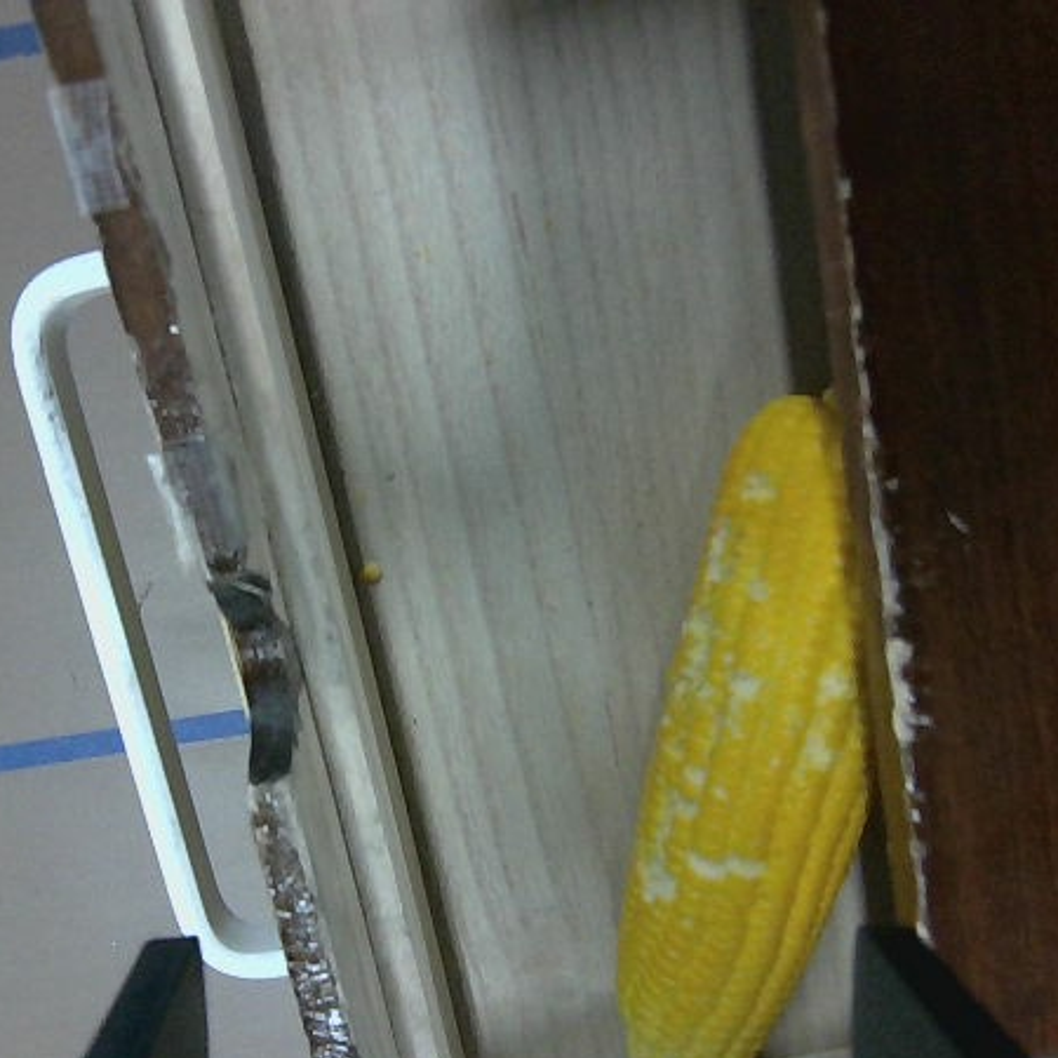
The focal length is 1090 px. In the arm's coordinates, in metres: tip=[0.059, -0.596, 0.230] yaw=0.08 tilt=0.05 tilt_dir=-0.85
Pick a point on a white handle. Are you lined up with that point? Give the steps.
White handle: at (238, 946)
Going straight down, the gripper lands at: (476, 731)
Error right in the image ≈ -0.058 m
Error up in the image ≈ -0.043 m
Image right, in the arm's axes = (cos(yaw), sin(yaw)) = (cos(0.08), sin(0.08)) = (0.997, 0.080)
Image up, in the arm's axes = (-sin(yaw), cos(yaw)) = (-0.080, 0.997)
Move = error right × image right + error up × image up = -0.058 × (0.997, 0.080) + (-0.043) × (-0.080, 0.997) = (-0.054, -0.048) m
Target = tip + move = (0.059, -0.596) + (-0.054, -0.048) = (0.005, -0.644) m
Length of the move = √((-0.054)² + (-0.048)²) = 0.072 m
Lined up (within 0.02 m)? 0.072 ≥ 0.02, so no
